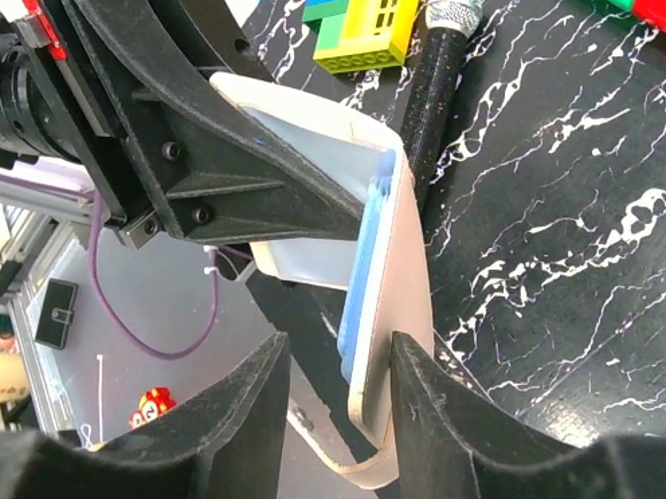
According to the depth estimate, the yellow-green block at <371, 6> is 54 cm from the camera.
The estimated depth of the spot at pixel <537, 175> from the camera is 44 cm.
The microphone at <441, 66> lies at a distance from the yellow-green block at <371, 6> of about 12 cm.
